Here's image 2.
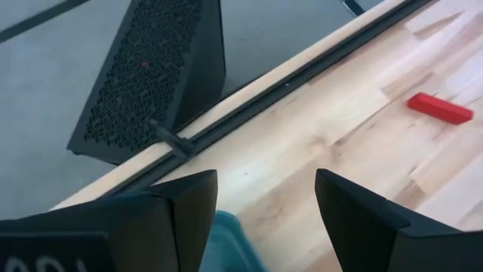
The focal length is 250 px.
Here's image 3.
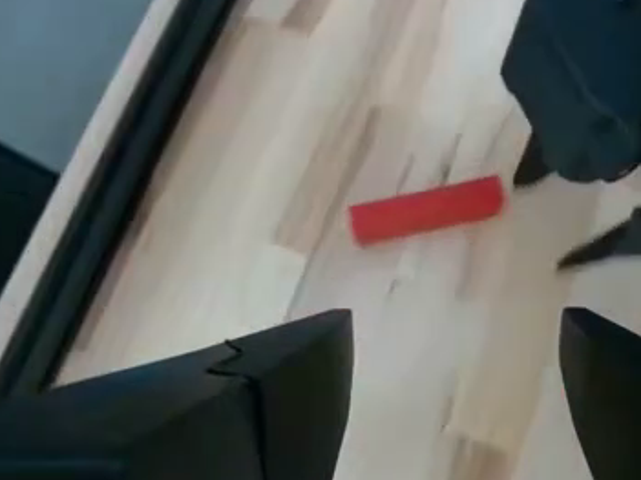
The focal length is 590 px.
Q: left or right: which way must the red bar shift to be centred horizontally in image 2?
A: Left.
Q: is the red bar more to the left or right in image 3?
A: Right.
